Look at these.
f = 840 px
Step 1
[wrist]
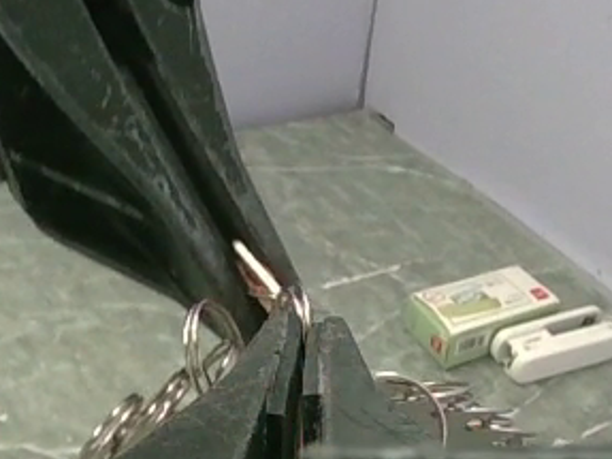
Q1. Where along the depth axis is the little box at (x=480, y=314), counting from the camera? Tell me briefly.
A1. Depth: 0.636 meters.

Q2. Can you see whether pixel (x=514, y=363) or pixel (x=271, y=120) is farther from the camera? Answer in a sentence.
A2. Pixel (x=271, y=120) sits farther back.

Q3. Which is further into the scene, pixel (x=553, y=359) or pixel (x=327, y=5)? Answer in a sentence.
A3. Pixel (x=327, y=5) is further.

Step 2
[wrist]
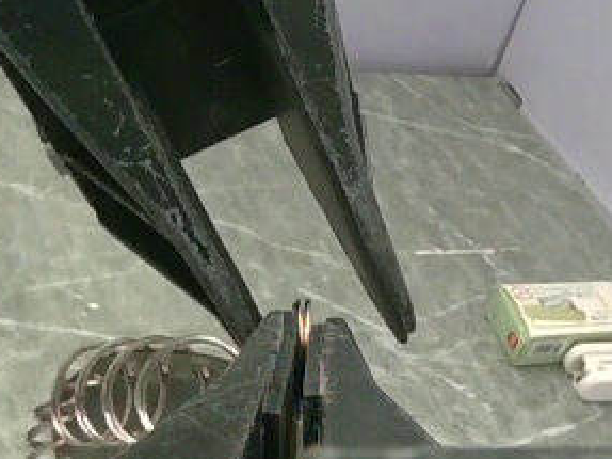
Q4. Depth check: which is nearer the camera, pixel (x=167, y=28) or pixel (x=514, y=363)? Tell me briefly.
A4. Closer: pixel (x=167, y=28)

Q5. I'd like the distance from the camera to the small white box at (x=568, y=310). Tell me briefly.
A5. Roughly 0.643 meters from the viewpoint.

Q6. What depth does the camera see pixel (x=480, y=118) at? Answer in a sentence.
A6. It's roughly 0.901 meters from the lens.

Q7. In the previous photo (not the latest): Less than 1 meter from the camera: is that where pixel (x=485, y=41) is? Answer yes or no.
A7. Yes

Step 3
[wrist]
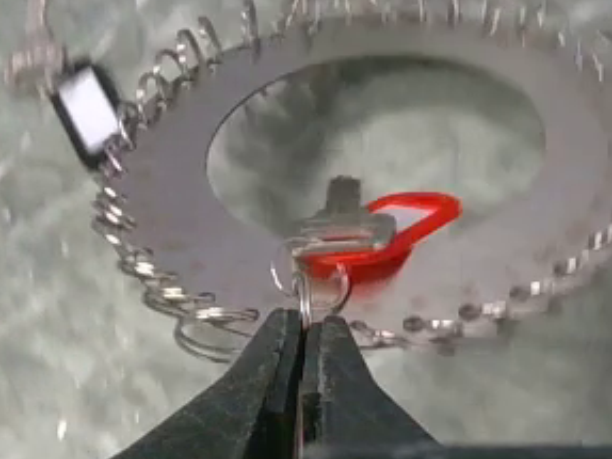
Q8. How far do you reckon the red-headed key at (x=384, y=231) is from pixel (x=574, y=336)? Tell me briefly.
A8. About 0.058 meters apart.

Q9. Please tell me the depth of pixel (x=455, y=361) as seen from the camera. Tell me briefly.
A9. 0.227 meters.

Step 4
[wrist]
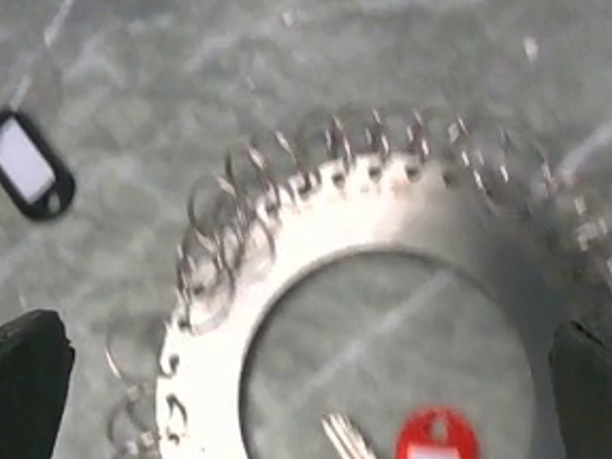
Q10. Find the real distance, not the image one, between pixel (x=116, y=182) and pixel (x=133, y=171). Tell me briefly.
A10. roughly 0.007 meters

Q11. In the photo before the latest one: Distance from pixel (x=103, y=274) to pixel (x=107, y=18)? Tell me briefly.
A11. About 0.098 meters, straight-line.

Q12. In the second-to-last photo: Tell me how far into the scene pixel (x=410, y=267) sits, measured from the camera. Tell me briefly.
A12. Somewhere near 0.208 meters.

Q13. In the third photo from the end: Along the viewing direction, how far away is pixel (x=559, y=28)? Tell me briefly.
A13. Depth: 0.900 meters.

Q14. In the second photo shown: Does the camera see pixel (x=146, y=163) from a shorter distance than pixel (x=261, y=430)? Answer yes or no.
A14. No

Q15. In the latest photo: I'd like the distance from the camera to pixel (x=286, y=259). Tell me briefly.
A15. Roughly 0.256 meters.

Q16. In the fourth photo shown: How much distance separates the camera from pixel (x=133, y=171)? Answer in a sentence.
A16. I'd say 0.282 meters.

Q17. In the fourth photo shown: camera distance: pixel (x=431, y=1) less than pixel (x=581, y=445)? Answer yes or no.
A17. No

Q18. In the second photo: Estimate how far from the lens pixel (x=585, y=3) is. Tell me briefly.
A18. Roughly 0.861 meters from the viewpoint.

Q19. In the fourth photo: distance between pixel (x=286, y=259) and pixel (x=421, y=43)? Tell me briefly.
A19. Around 0.078 meters.

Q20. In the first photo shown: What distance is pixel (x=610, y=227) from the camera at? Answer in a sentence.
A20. The camera is 0.748 meters from pixel (x=610, y=227).

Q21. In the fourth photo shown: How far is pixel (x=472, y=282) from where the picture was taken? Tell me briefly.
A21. Depth: 0.236 meters.

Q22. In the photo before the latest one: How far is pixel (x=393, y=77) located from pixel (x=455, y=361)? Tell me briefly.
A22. About 0.091 meters.

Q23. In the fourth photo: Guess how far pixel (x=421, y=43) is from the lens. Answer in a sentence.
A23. I'd estimate 0.256 meters.

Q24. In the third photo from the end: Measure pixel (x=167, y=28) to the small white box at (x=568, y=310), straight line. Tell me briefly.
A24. Around 0.520 meters.

